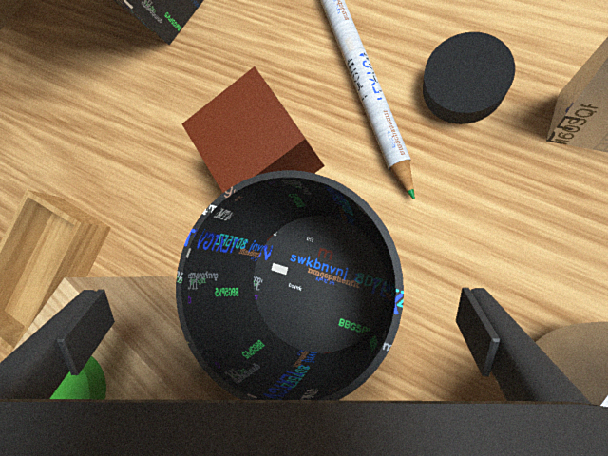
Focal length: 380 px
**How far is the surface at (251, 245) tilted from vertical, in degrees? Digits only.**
10

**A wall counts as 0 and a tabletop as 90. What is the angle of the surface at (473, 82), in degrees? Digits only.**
90

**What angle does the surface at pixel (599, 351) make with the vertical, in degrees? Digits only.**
2

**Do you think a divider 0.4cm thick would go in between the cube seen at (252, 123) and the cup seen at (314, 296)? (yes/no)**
yes

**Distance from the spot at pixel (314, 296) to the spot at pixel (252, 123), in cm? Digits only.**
9.5

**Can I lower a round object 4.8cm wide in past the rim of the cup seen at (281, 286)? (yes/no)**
yes

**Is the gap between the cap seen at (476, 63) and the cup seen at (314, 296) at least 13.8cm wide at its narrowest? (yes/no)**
no

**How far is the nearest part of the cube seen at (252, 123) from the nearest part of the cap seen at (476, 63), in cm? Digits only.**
6.3

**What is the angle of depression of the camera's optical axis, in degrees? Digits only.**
74

